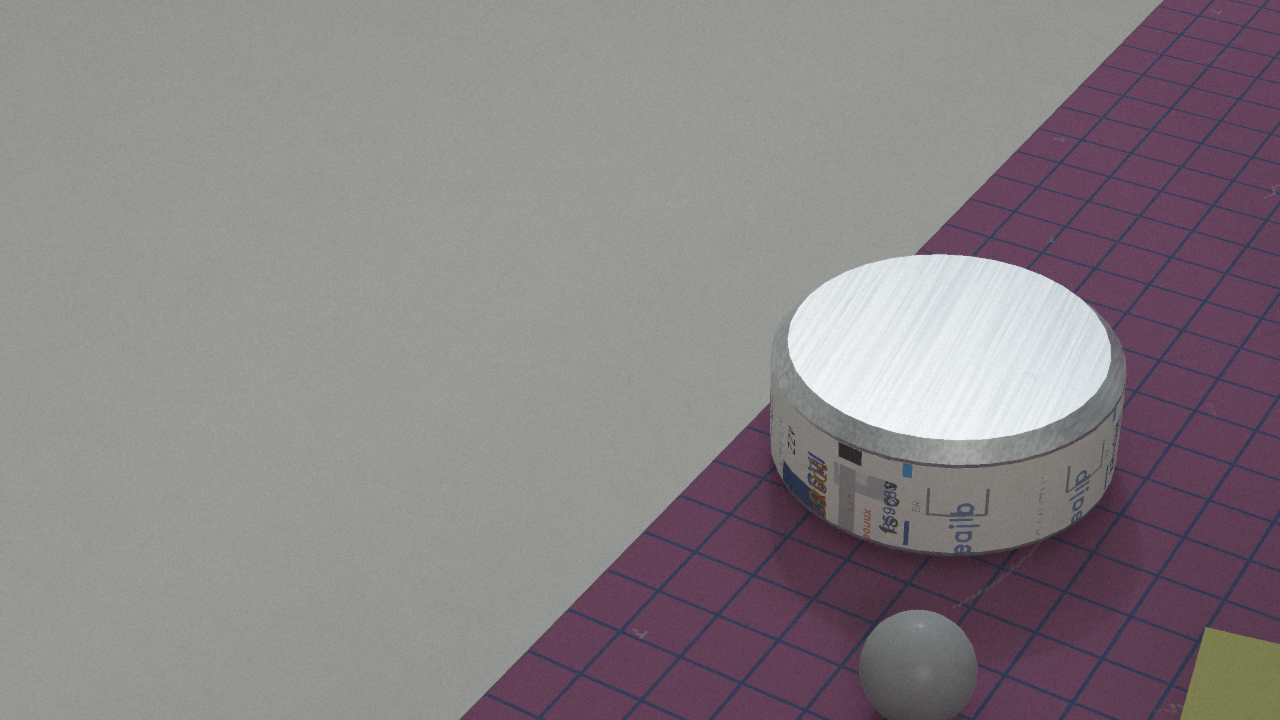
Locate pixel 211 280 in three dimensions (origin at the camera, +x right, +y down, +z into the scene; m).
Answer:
(-0.357, -0.066, 1.806)

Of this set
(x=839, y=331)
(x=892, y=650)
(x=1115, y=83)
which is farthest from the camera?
(x=1115, y=83)

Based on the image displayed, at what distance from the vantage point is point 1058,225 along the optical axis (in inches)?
24.63

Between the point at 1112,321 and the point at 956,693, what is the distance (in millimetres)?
168

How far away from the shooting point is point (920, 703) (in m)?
0.450

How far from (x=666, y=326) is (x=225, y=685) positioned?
1.619ft

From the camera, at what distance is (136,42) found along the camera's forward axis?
2161 mm

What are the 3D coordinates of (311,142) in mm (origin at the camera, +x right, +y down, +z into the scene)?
(-302, -200, 1988)

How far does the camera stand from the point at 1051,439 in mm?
492

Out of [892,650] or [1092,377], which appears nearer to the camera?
[892,650]

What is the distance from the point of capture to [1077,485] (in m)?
0.504

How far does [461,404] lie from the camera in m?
1.655

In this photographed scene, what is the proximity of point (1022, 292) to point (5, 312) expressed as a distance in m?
1.384

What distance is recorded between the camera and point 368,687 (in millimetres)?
1408

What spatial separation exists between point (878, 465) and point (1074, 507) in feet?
0.166

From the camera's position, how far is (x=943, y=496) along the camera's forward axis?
0.494m

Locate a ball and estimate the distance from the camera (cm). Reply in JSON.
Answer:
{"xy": [918, 667], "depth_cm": 44.9}

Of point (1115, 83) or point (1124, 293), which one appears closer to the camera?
point (1124, 293)
